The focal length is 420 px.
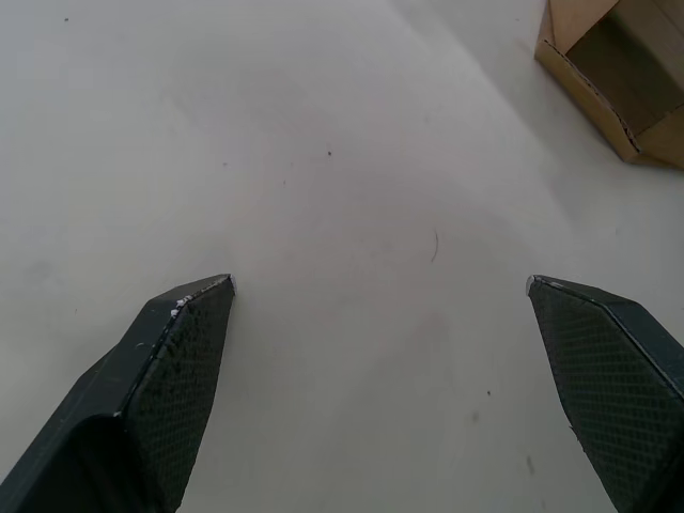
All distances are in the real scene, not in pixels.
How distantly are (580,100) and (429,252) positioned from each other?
0.111 m

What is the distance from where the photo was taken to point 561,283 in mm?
92

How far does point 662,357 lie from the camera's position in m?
0.061

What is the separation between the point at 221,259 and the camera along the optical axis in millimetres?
110

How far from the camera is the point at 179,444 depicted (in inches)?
2.67

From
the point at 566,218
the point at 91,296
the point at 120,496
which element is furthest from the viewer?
the point at 566,218

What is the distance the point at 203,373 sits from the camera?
0.079m

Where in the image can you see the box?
(620, 74)

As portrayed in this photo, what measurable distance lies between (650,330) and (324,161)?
0.308ft

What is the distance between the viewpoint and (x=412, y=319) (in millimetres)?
120

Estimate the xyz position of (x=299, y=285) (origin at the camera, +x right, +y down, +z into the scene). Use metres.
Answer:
(-0.012, 0.008, 0.114)

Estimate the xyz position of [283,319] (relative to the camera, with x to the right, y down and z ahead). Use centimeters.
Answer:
(-1.5, 1.7, 11.0)

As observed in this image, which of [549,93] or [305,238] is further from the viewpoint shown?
[549,93]

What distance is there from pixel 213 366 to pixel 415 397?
0.056m

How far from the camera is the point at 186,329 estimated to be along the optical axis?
0.233 ft

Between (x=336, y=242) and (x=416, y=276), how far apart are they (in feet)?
0.085

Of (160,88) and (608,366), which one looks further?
(160,88)

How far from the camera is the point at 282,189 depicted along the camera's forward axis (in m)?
0.122
